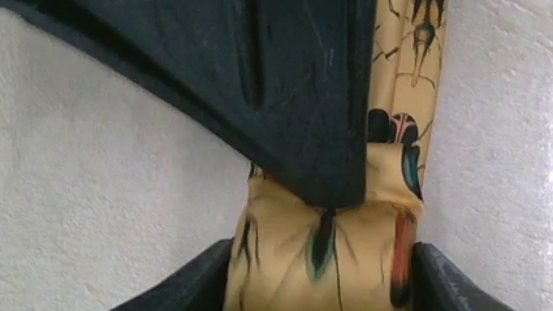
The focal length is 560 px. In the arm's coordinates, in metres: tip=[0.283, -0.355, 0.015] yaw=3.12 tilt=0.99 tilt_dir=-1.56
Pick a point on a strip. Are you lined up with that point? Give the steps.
Strip: at (316, 301)
Spot straight below the gripper: (325, 253)
Error right in the image ≈ 0.001 m
Error up in the image ≈ -0.009 m
Image right, in the arm's axes = (cos(yaw), sin(yaw)) = (cos(3.12), sin(3.12)) = (-1.000, 0.022)
Image up, in the arm's axes = (-sin(yaw), cos(yaw)) = (-0.022, -1.000)
Move = error right · image right + error up · image up = 0.001 · (-1.000, 0.022) + (-0.009) · (-0.022, -1.000) = (-0.001, 0.009) m
New position = tip + move = (0.283, -0.355) + (-0.001, 0.009) = (0.282, -0.346) m
Length of the move = √((-0.001)² + 0.009²) = 0.009 m
Lined up (within 0.02 m)? 0.009 < 0.02, so yes
